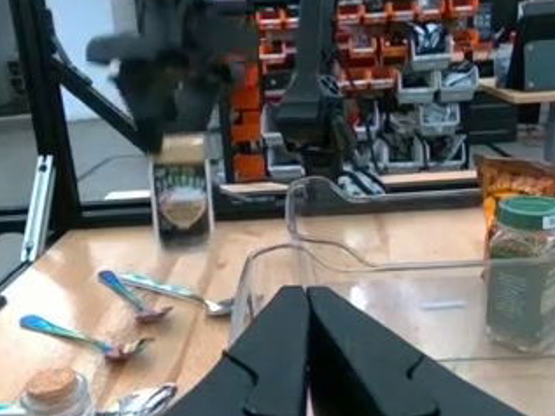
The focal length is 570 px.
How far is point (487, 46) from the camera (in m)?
2.184
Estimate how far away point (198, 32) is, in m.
0.517
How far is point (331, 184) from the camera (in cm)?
73.9
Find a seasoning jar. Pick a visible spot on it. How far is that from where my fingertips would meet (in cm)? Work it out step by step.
Where the fingertips would meet: pixel (303, 307), depth ≈ 10.9 cm
Seasoning jar: pixel (531, 236), depth ≈ 38.8 cm
Forward = object depth - fingertip depth = 38.8 - 10.9 = 27.9 cm
Right of the fingertips ≈ 18.4 cm
Down from the fingertips ≈ -0.1 cm
Distance = √(forward² + right² + down²) = √(27.9² + 18.4² + (-0.1)²) = 33.4 cm
